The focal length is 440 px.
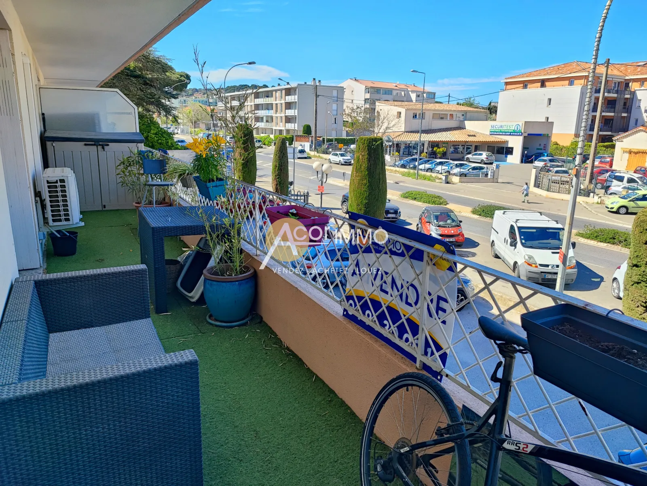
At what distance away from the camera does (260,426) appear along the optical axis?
249cm

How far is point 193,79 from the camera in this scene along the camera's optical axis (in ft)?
12.3

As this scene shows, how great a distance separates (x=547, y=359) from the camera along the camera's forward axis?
110cm

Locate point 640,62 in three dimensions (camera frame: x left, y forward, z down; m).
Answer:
(-38.83, 53.94, -22.05)

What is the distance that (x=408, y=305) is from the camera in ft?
7.14

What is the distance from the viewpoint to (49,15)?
4.98 meters

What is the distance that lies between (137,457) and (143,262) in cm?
306

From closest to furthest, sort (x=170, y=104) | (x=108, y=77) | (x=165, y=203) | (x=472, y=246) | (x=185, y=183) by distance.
(x=185, y=183), (x=165, y=203), (x=108, y=77), (x=472, y=246), (x=170, y=104)

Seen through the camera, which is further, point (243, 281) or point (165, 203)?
point (165, 203)

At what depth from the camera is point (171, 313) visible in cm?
397

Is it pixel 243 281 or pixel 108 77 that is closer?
pixel 243 281

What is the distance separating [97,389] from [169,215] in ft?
9.80

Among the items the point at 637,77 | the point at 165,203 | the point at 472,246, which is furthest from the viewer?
the point at 637,77

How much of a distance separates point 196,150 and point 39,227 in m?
2.24

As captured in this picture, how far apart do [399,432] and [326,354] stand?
2.88 ft

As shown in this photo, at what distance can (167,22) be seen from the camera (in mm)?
5164

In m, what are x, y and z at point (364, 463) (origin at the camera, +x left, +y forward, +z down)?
(-0.18, 1.95, 0.98)

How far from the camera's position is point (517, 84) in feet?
180

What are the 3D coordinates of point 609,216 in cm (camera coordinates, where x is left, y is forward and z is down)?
(-1361, 2094, -128)

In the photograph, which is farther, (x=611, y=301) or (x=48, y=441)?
(x=611, y=301)

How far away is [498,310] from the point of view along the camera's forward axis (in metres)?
1.66

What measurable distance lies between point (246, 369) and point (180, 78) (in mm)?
27138

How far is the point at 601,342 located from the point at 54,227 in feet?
18.2
